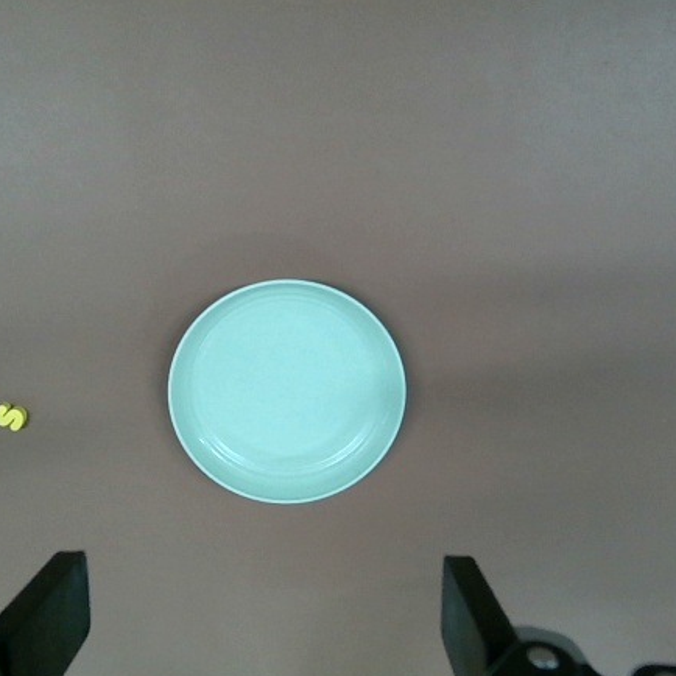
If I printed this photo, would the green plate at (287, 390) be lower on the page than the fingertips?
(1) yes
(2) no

2

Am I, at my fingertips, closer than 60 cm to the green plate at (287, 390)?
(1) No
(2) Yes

2

